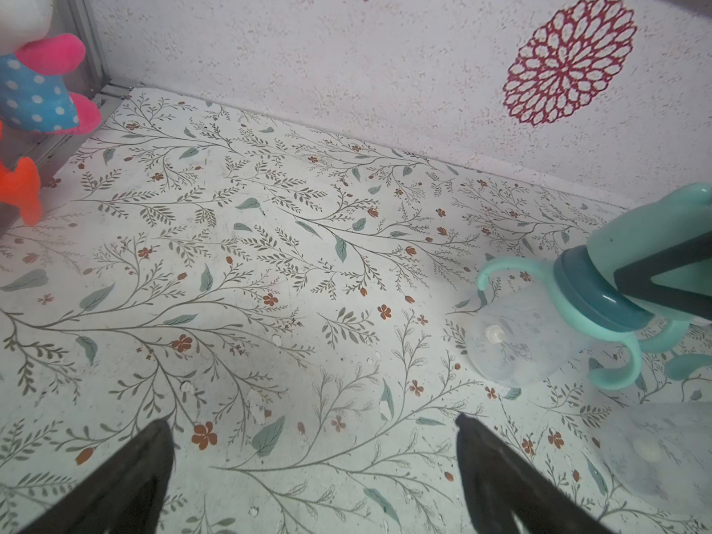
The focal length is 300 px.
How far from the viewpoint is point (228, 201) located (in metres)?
0.359

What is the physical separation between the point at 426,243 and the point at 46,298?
413mm

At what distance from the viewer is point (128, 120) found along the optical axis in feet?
1.279

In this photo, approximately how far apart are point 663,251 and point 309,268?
273mm

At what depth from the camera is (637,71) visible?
0.505m

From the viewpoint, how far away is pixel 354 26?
43.3 centimetres

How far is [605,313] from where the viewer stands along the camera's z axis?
0.231 metres

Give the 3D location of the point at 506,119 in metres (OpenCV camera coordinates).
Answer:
(0.255, -0.240, 0.549)

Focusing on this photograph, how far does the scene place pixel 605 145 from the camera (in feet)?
1.968

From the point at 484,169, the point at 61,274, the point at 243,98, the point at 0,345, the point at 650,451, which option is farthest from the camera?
the point at 484,169

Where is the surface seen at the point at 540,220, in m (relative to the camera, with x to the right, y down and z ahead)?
(0.303, -0.074, 0.537)

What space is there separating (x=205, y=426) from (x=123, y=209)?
0.795ft

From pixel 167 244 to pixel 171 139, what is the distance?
0.183m

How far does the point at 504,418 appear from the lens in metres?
0.309

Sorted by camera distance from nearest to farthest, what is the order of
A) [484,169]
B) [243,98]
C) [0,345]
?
1. [0,345]
2. [243,98]
3. [484,169]

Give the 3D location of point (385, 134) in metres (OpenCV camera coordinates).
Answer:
(0.049, -0.228, 0.553)

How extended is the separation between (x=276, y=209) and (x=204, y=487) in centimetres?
27.6

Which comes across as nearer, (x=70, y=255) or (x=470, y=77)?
(x=70, y=255)

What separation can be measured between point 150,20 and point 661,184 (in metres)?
0.962

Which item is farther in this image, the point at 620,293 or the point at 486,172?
the point at 486,172

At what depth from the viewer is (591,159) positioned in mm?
619

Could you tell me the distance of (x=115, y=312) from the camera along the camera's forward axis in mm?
247

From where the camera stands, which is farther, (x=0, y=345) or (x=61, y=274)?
(x=61, y=274)
